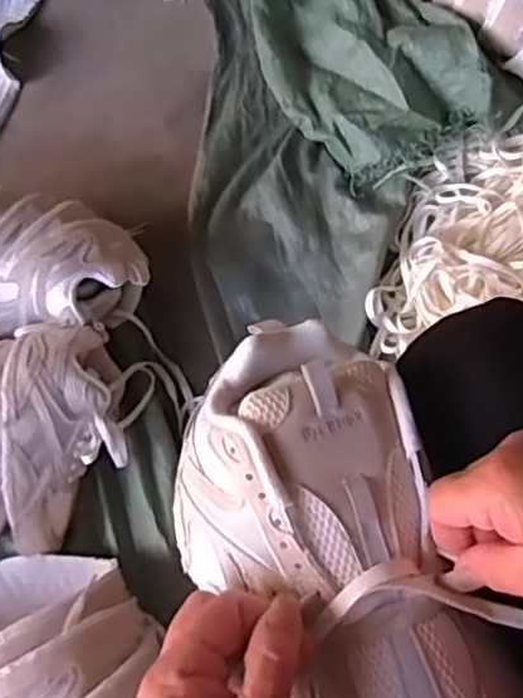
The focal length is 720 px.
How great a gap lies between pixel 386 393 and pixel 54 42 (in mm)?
921

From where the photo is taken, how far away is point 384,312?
0.83 metres

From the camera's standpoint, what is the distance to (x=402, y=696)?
34.2cm

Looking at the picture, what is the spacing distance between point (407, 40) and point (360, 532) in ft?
2.23

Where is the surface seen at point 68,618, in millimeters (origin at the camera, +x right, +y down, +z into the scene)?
(-154, 215, 652)

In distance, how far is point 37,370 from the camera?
2.449 ft

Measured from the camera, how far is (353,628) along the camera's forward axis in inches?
14.25

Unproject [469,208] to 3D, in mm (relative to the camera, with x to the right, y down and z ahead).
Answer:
(249, -169, 828)

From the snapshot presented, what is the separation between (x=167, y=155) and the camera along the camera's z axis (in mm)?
957

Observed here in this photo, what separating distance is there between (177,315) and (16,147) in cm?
37.2

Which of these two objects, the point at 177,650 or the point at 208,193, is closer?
the point at 177,650

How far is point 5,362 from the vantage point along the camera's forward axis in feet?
2.50

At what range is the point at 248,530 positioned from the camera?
37.0cm

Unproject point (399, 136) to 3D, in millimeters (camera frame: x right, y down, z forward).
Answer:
(169, -261, 847)

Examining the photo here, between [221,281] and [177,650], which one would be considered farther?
[221,281]

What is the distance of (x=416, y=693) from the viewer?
0.34 meters

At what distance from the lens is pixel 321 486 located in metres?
0.36

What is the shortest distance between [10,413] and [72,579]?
0.18 meters

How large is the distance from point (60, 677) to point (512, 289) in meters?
0.53

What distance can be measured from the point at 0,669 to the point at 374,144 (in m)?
0.64

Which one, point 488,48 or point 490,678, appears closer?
point 490,678
